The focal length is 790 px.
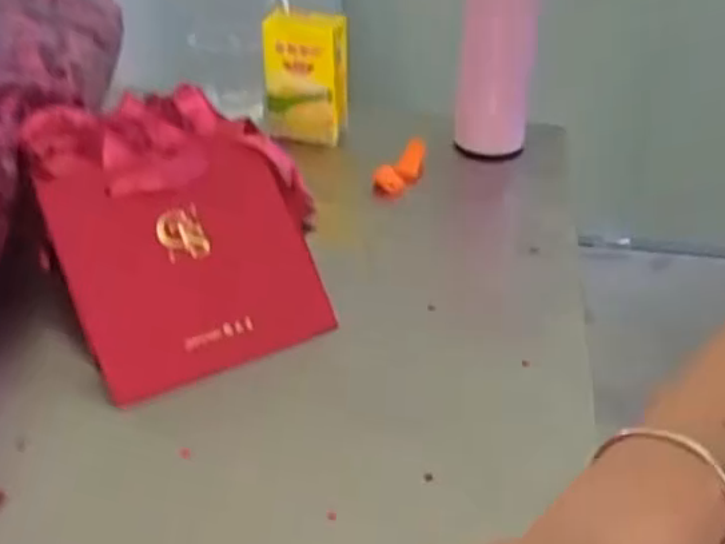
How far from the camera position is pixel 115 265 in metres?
0.48

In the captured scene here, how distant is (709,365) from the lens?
0.31 meters

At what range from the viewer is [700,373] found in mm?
307

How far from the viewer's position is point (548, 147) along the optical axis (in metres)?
0.81

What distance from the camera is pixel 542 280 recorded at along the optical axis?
60.0 centimetres

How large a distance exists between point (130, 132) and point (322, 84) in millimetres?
209

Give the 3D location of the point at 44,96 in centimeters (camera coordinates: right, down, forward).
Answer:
(-23.7, -13.1, 60.8)

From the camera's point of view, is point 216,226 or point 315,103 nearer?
point 216,226

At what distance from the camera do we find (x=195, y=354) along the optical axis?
47.8 centimetres

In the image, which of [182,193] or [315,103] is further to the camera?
[315,103]

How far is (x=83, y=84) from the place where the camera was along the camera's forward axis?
0.63 meters

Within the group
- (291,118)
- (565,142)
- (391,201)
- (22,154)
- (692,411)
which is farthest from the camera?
(565,142)

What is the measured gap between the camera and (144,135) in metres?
0.53

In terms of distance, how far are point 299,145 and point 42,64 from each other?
216 millimetres

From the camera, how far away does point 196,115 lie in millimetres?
582

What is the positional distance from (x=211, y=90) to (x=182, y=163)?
0.28 meters

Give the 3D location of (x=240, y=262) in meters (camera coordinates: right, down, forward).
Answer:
(-0.076, -0.006, 0.504)

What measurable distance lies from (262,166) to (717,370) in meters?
0.32

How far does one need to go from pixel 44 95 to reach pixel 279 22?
0.20 meters

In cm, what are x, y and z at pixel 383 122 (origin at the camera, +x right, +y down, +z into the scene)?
(2.2, -15.1, 79.5)

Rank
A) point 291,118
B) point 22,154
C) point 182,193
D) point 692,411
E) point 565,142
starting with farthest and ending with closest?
point 565,142 > point 291,118 > point 22,154 > point 182,193 > point 692,411

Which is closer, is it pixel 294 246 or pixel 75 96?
pixel 294 246

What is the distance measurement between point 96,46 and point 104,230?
271 millimetres
